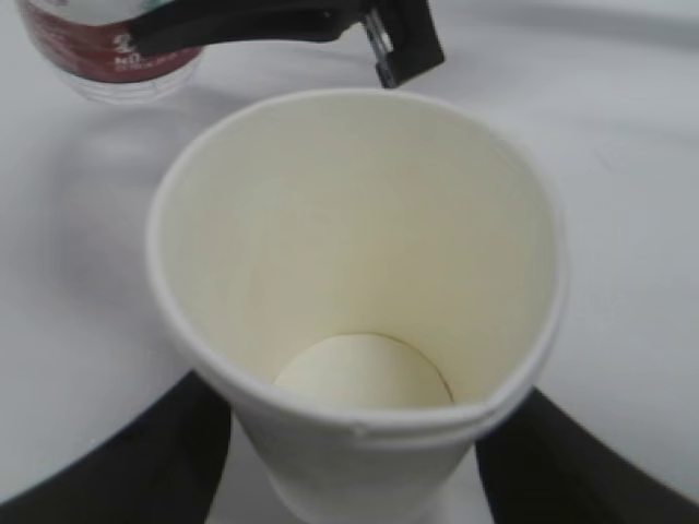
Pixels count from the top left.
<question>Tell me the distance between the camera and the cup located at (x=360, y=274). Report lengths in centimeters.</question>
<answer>14.5</answer>
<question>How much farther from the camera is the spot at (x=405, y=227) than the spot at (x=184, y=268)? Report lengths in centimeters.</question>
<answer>3.4</answer>
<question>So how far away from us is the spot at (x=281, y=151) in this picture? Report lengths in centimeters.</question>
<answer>11.2</answer>
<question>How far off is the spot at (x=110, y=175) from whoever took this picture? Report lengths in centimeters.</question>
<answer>25.1</answer>
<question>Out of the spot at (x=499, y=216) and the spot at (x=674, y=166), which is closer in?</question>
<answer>spot at (x=499, y=216)</answer>
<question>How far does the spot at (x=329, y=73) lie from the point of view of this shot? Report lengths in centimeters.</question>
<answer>31.4</answer>
